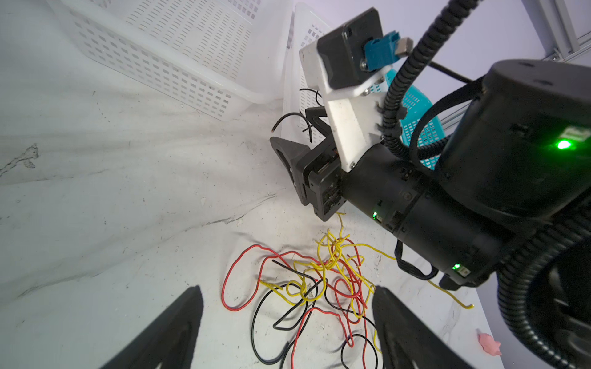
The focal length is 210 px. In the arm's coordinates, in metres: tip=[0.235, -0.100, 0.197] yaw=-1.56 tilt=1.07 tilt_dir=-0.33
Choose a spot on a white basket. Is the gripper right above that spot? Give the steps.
White basket: pixel (204, 50)
Going straight down, the gripper lands at: (202, 304)
Offset right in the picture: about -0.069 m
Offset up in the picture: about 0.364 m
Picture right, in the arm's axes = (cos(yaw), sin(yaw)) = (cos(-1.56), sin(-1.56)) = (0.011, -1.000)
Picture up, in the arm's axes = (-sin(yaw), cos(yaw)) = (1.000, 0.011)
Move = offset right * picture right + offset up * picture up = -0.069 * (0.011, -1.000) + 0.364 * (1.000, 0.011) = (0.363, 0.073) m
Goal = tip + move = (0.235, -0.100) + (0.363, 0.073) = (0.598, -0.027) m
Distance to move = sqrt(0.363^2 + 0.073^2) = 0.370 m
Lined up (within 0.02 m)? 0.370 >= 0.02, so no
